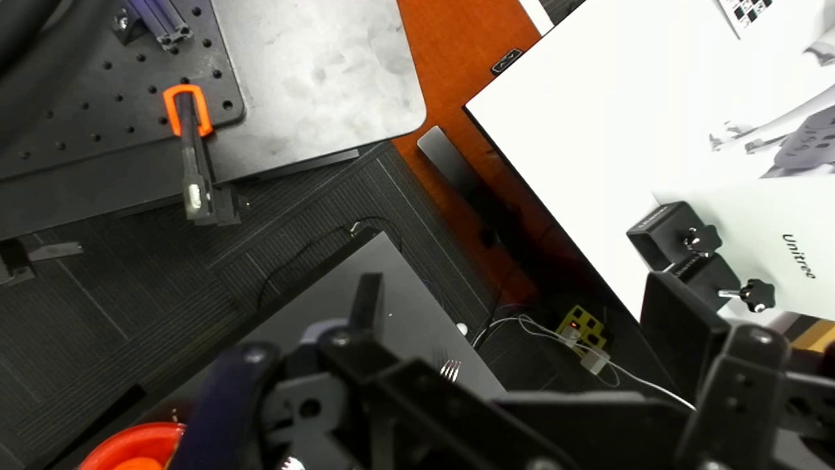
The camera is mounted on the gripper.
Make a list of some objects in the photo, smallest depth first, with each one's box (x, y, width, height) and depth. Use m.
1. black perforated metal plate: [0, 0, 245, 179]; 0.481 m
2. orange clamp: [163, 84, 50, 53]; 0.493 m
3. white power adapter: [581, 347, 30, 28]; 1.403 m
4. yellow power strip: [556, 305, 51, 52]; 1.420 m
5. white power adapter: [560, 326, 21, 23]; 1.421 m

